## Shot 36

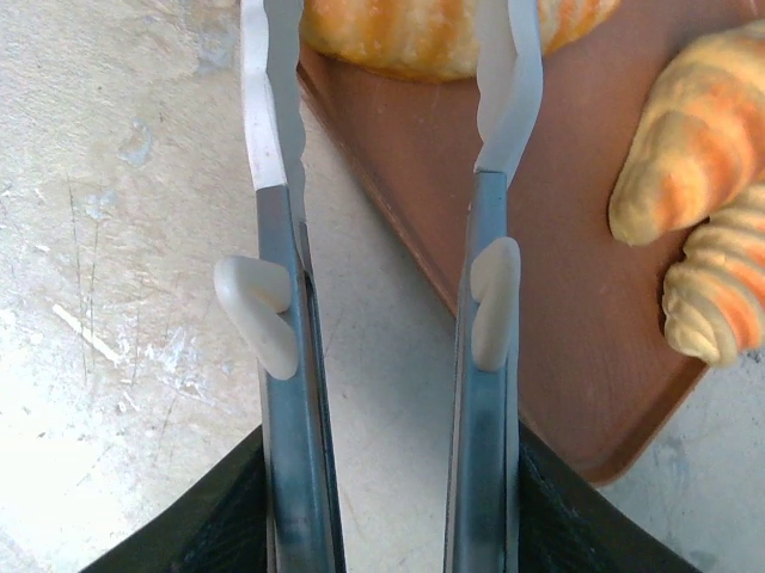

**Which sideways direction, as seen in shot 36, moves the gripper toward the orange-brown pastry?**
Right

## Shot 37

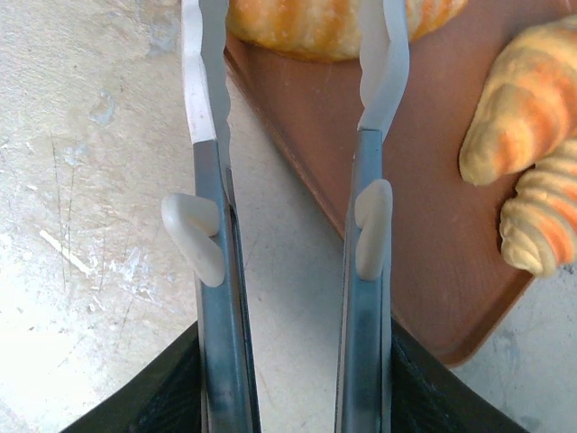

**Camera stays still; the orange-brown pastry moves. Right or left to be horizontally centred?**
Left

